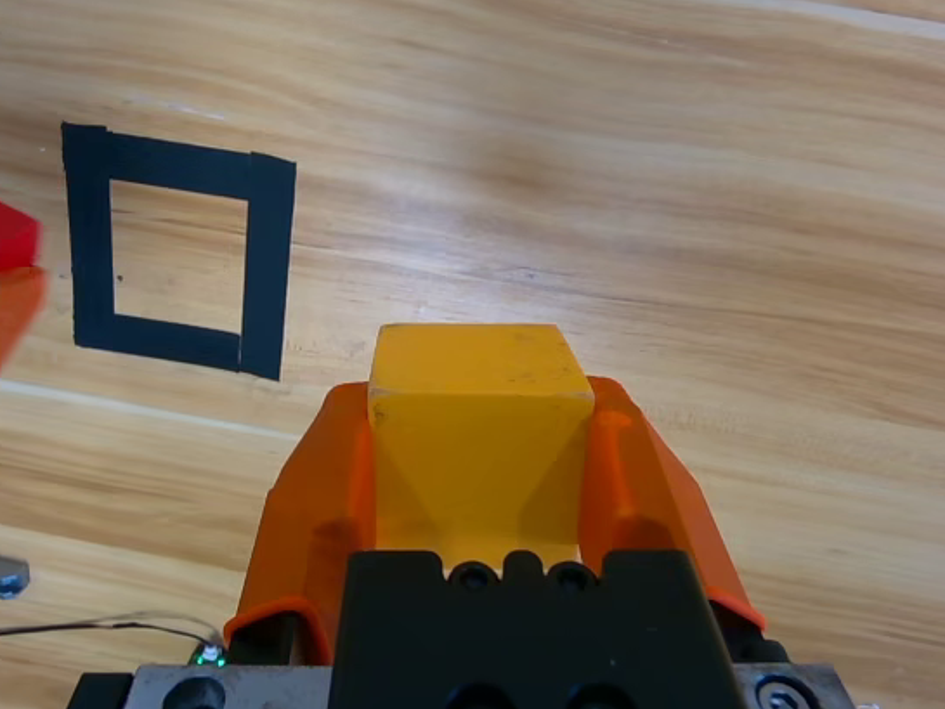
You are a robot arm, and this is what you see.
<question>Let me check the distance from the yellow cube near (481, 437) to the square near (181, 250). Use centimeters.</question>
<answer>22.6cm</answer>
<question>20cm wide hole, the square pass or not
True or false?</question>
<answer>true</answer>
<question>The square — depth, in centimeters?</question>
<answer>30.3cm</answer>
